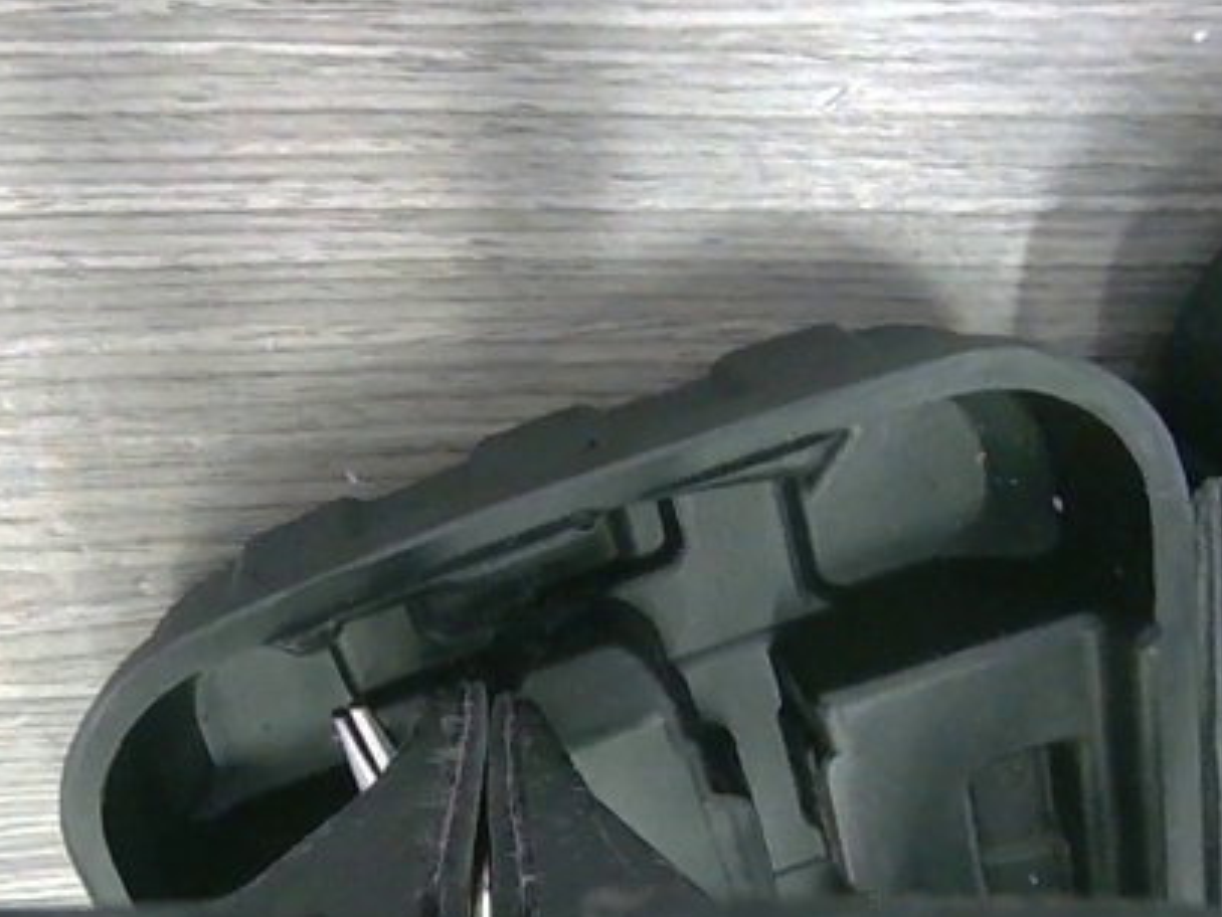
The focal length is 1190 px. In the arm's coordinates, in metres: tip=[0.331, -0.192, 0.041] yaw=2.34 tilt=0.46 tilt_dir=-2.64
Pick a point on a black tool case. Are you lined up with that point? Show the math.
Black tool case: at (891, 610)
Going straight down, the gripper lands at: (468, 656)
Gap right in the picture ≈ 0.059 m
Gap up in the picture ≈ 0.004 m
Picture right, in the arm's axes = (cos(yaw), sin(yaw)) = (cos(2.34), sin(2.34)) = (-0.696, 0.718)
Picture up, in the arm's axes = (-sin(yaw), cos(yaw)) = (-0.718, -0.696)
Move = gap right × picture right + gap up × picture up = 0.059 × (-0.696, 0.718) + 0.004 × (-0.718, -0.696) = (-0.044, 0.040) m
Goal = tip + move = (0.331, -0.192) + (-0.044, 0.040) = (0.287, -0.152) m
Length of the move = √((-0.044)² + 0.040²) = 0.059 m
Lined up (within 0.02 m)? 0.059 ≥ 0.02, so no
